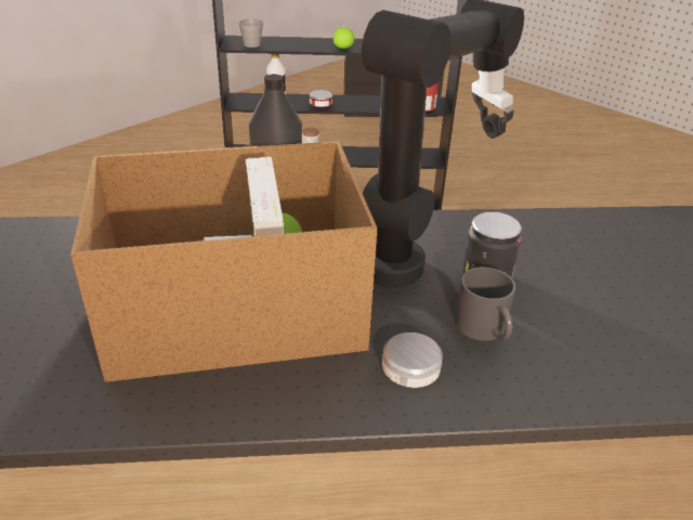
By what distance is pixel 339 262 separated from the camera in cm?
87.5

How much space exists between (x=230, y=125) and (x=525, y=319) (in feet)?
5.707

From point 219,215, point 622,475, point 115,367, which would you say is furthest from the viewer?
point 622,475

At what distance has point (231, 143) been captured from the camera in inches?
100.02

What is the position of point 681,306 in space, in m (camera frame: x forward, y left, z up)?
(1.093, -0.562, -0.077)

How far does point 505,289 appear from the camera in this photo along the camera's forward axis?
102.3cm

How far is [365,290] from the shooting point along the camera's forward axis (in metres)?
0.913

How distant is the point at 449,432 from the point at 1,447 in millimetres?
572

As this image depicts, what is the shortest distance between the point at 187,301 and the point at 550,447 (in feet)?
4.905

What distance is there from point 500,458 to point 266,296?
4.358 feet

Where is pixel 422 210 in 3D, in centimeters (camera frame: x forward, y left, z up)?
(105.3, -12.3, 8.0)

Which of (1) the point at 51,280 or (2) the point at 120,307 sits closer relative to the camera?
(2) the point at 120,307

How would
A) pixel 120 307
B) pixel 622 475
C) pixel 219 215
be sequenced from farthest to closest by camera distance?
1. pixel 622 475
2. pixel 219 215
3. pixel 120 307

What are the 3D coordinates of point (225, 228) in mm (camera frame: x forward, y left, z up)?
(1106, 205, 54)

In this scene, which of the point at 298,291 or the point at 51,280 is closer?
the point at 298,291

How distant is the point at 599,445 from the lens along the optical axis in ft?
6.571

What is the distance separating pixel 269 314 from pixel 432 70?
15.96 inches

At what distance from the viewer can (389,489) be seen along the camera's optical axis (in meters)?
1.856

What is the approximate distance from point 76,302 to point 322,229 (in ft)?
1.386

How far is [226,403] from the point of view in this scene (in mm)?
890

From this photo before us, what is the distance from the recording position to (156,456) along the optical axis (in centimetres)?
83.9

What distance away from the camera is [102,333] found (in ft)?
2.834

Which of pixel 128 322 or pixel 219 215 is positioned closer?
pixel 128 322
